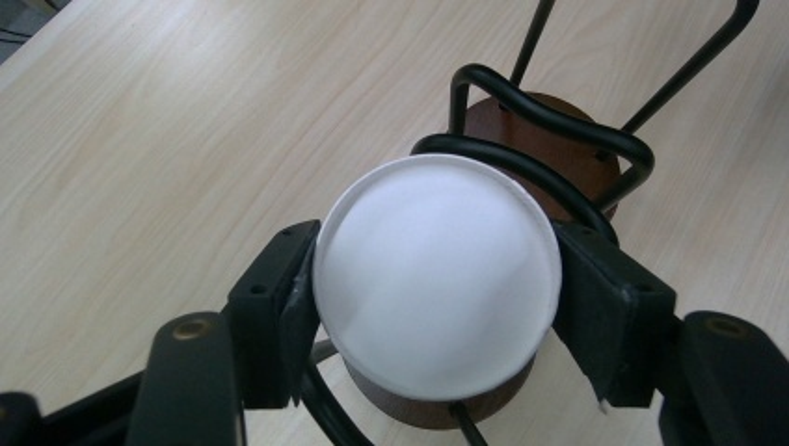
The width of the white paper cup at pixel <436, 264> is 5.1 centimetres.
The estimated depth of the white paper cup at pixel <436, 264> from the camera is 8.6 centimetres.
